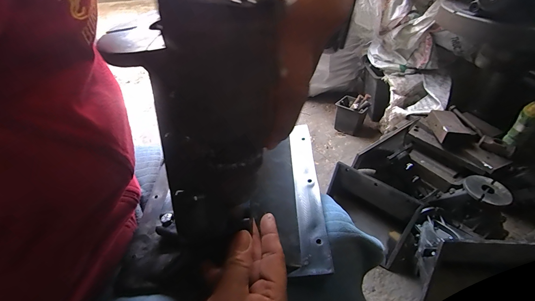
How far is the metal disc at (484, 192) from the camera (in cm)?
83.6
